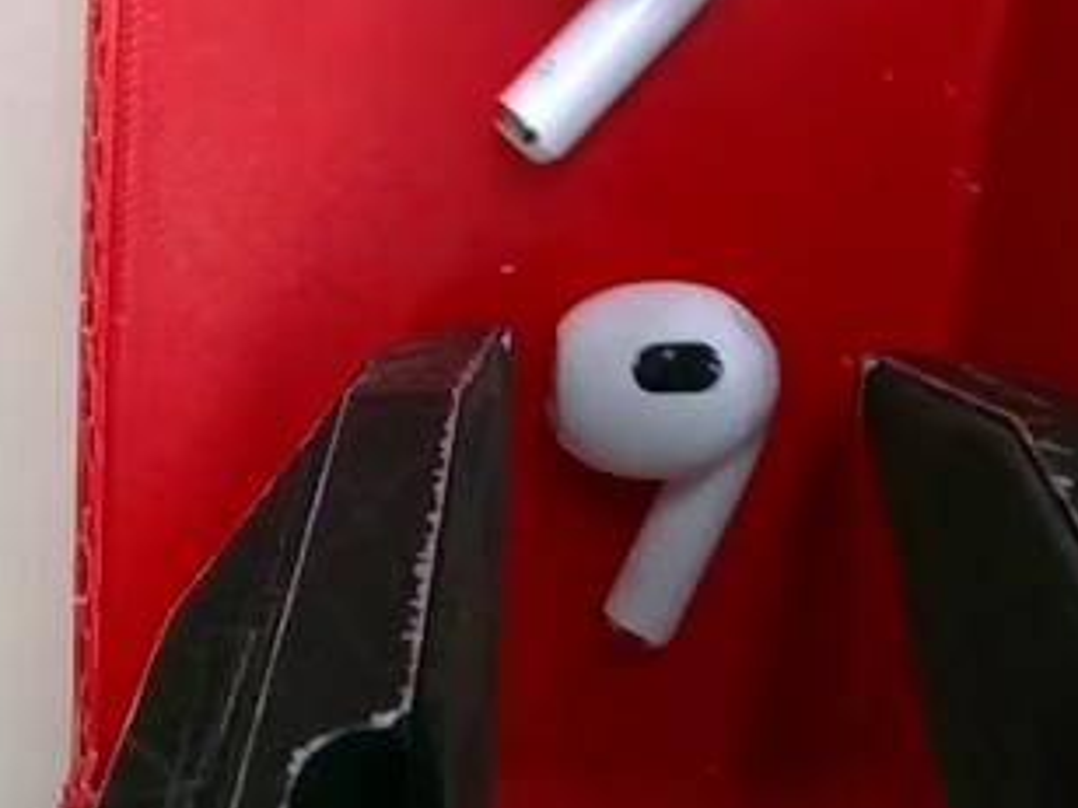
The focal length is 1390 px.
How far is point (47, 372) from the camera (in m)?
0.102
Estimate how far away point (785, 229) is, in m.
0.107
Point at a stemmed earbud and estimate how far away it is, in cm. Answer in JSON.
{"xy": [663, 390], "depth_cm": 9.6}
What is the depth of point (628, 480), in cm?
10.8
